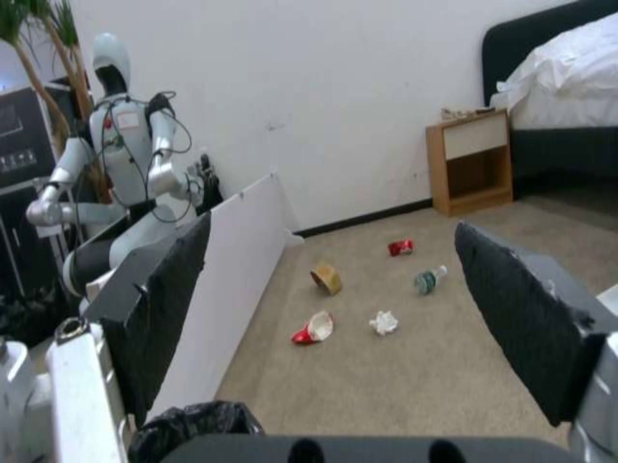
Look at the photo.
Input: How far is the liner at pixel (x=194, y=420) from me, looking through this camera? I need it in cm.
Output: 47.3 centimetres
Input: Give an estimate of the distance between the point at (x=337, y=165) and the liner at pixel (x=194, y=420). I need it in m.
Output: 1.906 metres
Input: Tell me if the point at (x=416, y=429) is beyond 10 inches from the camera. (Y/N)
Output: Y
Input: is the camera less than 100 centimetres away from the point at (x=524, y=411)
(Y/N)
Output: Y
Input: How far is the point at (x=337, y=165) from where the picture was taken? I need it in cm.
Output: 225.4 centimetres
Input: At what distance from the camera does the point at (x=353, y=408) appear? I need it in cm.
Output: 82.3 centimetres
